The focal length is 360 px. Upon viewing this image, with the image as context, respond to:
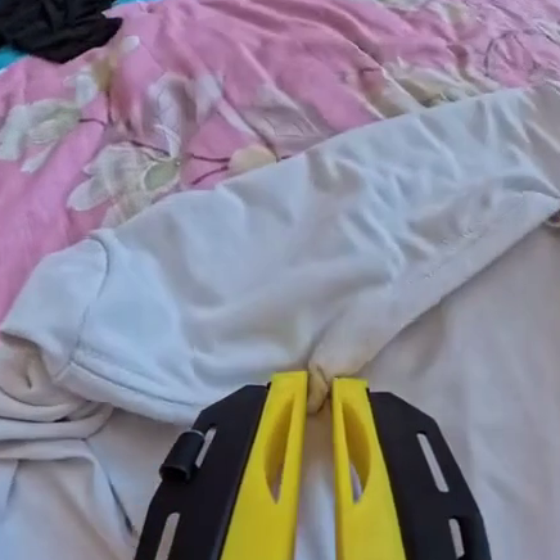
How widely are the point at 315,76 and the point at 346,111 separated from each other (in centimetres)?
6.1

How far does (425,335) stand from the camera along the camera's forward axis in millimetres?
208

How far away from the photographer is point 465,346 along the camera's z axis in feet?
0.668

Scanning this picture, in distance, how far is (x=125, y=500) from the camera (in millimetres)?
165

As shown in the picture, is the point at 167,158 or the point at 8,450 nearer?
the point at 8,450

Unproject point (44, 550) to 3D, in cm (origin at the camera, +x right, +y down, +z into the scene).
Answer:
(-14.8, 14.5, 14.9)

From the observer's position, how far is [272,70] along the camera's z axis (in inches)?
13.58

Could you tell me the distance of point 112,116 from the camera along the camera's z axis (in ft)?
1.075

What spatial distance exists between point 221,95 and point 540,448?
1.258 feet

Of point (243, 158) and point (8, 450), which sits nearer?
point (8, 450)

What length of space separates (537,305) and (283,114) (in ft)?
0.843

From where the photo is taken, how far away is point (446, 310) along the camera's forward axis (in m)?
0.213

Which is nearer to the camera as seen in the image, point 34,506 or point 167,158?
point 34,506

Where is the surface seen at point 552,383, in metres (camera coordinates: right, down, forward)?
(0.182, 0.060, 0.191)

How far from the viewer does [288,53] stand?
1.180 ft

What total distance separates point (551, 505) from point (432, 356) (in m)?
0.128

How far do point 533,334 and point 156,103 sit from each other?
0.374 m

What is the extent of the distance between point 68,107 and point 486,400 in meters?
0.457

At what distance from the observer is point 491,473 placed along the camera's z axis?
168 mm

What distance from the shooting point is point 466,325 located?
20.9 cm

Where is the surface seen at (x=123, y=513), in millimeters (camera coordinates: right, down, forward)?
(-91, 121, 162)
